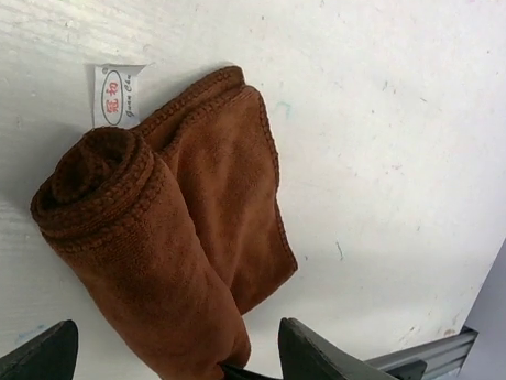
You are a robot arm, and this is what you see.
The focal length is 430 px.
fingertips to the brown towel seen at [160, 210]:
5 cm
side shift to align with the white label:
left 3 cm
jaw tips to the white label forward along the gripper's axis:
11 cm
